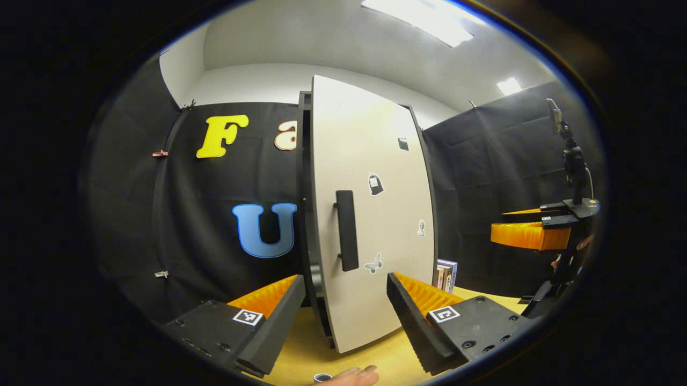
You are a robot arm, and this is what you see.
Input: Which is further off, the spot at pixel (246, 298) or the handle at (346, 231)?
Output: It's the handle at (346, 231).
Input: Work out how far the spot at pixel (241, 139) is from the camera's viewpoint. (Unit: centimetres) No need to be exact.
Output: Estimated at 77 centimetres.
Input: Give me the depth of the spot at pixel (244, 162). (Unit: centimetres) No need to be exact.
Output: Its depth is about 76 centimetres.
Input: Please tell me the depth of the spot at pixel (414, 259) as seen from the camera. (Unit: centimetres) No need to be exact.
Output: Maybe 32 centimetres.
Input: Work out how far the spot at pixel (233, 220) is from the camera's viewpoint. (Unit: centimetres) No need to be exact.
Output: Somewhere near 69 centimetres.
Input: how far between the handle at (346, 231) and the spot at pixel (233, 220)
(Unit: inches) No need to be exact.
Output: Around 29 inches.
